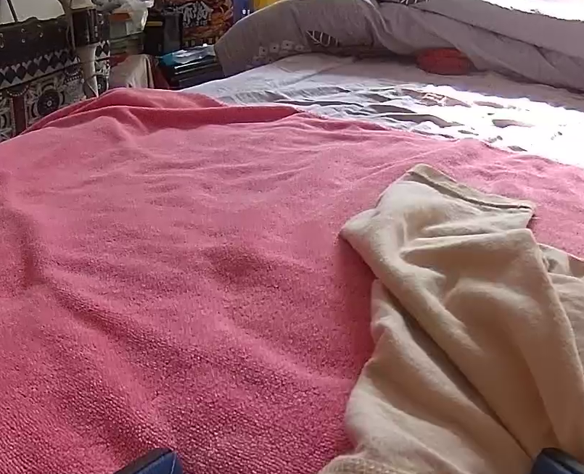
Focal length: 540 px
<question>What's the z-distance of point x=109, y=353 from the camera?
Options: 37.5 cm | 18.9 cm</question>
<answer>18.9 cm</answer>
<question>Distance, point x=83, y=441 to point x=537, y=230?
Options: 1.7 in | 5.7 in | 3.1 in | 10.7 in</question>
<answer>10.7 in</answer>
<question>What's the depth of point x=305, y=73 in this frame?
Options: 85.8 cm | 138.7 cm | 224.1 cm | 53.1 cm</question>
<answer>85.8 cm</answer>
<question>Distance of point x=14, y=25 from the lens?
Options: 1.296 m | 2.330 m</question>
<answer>1.296 m</answer>
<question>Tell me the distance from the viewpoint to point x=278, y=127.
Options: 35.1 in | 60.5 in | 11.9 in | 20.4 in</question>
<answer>20.4 in</answer>
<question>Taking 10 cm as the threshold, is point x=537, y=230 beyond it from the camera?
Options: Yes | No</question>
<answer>Yes</answer>
